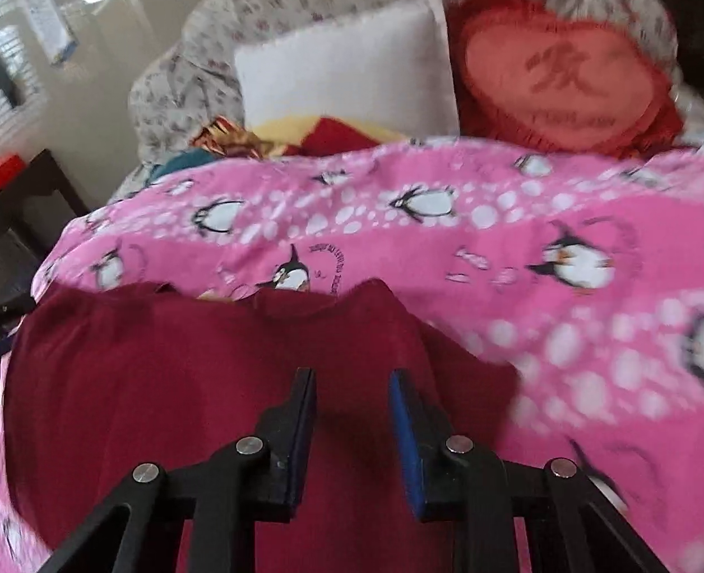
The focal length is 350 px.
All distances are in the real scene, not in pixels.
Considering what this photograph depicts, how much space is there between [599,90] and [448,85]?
0.817 feet

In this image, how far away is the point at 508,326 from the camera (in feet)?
0.561

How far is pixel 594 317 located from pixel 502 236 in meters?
0.081

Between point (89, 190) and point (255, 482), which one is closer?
point (255, 482)

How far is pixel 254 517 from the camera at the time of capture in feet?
0.212

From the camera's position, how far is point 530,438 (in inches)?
5.32

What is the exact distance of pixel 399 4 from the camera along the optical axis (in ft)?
1.508

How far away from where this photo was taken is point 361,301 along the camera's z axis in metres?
0.172

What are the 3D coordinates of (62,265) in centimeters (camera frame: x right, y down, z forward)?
(-33.8, -2.6, 30.0)

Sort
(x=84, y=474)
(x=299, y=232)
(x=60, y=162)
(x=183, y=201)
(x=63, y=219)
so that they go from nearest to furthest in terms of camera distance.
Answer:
1. (x=84, y=474)
2. (x=299, y=232)
3. (x=183, y=201)
4. (x=60, y=162)
5. (x=63, y=219)

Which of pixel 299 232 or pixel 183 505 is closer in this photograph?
pixel 183 505

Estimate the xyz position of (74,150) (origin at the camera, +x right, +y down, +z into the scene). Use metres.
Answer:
(-1.270, -0.633, 1.114)

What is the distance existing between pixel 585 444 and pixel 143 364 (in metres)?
0.246

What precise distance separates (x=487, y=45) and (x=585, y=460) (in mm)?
595

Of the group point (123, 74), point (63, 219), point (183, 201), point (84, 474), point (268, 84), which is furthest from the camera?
point (63, 219)

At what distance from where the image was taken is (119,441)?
149 millimetres

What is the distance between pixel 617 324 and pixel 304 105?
524mm

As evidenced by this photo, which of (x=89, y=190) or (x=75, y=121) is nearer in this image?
(x=75, y=121)

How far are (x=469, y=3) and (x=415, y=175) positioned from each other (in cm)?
46.3

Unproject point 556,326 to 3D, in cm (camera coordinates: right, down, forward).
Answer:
(10.7, 2.1, 15.8)

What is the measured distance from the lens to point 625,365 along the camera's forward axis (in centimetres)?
13.0

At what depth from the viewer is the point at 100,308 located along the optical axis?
0.222 metres

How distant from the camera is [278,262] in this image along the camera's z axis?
0.258 meters
